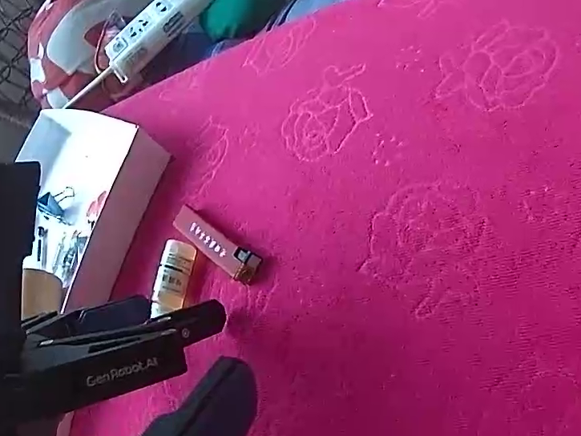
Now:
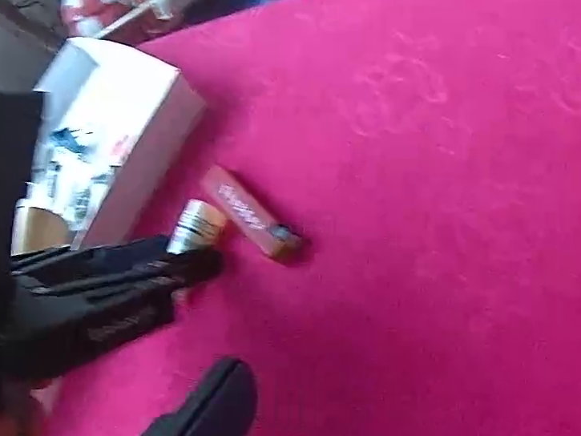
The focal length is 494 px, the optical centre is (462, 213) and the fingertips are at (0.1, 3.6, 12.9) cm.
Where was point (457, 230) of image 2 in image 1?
[396, 232]
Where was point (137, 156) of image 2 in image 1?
[112, 210]
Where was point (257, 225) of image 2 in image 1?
[224, 254]
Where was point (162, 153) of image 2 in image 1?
[135, 204]
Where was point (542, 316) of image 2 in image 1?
[481, 297]
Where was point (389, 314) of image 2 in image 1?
[346, 315]
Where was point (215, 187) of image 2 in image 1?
[185, 226]
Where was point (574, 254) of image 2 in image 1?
[506, 237]
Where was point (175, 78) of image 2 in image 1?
[139, 135]
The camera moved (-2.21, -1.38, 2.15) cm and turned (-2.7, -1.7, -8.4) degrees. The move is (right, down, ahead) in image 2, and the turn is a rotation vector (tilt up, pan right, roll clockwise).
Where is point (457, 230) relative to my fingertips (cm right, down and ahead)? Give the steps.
Match in image 1: (396, 232)
Lens distortion: small
With the camera's turn undone = (396, 232) rotated by (2.7, 1.7, 8.4) degrees = (410, 200)
Parallax in x = 410 - 457 = -47 px
Pixels from centre = 410 - 462 = -52 px
Depth = (focal length * move right - pixels from centre * move ahead) / parallax = (494 * (-2.21) - (-52) * 2.15) / (-47) = (-1091.74 - (-111.8)) / (-47) = -979.94 / (-47) = 20.8 cm
Right of the camera = (x - centre x) * depth / focal length = (457 - 462) * 20.8 / 494 = -0.2 cm
Down from the camera = (y - centre y) * depth / focal length = (230 - 213) * 20.8 / 494 = 0.7 cm
Offset = (right, down, depth) - fingertips = (-0.2, 0.7, 20.8) - (0.1, 3.6, 12.9) = (-0.3, -2.9, 7.9) cm
If I closed now, would that point be between the fingertips? no
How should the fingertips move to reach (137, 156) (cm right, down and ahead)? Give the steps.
Match in image 1: (112, 210)
Lens distortion: too large to triangulate
Estimated depth ≈ 25.9 cm
Right of the camera ≈ -20.3 cm
Down from the camera ≈ -3.6 cm
Offset = (right, down, depth) - fingertips = (-20.3, -3.6, 25.9) - (0.1, 3.6, 12.9) = (-20.4, -7.2, 13.0) cm
If I closed now, would that point be between the fingertips? no
